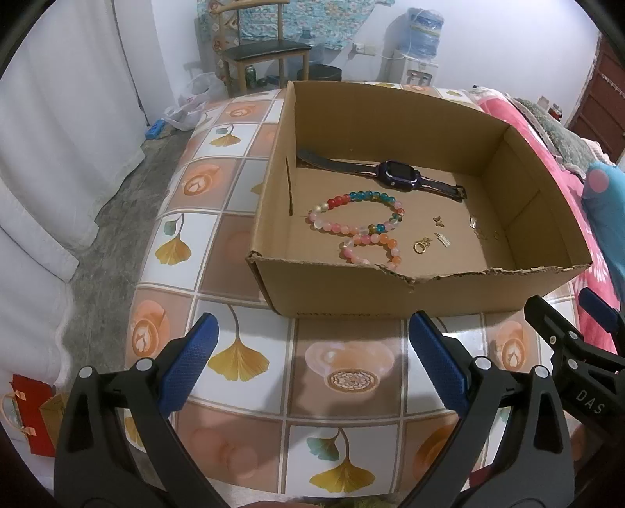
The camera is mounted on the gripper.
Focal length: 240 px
Is pixel [230, 191] nearer to the point the photo was taken from than pixel [381, 367]?
A. No
B. Yes

A.

Would you say pixel [247, 423] or pixel [478, 240] is farther from the camera?
A. pixel [247, 423]
B. pixel [478, 240]

B.

How much depth separates pixel [229, 299] from pixel [317, 50]?
A. 0.729 m
B. 1.032 m
C. 1.460 m

B.

How far away does pixel [352, 45] sit from the point where this was shot?
A. 3.151 m
B. 1.990 m
C. 1.256 m

C.

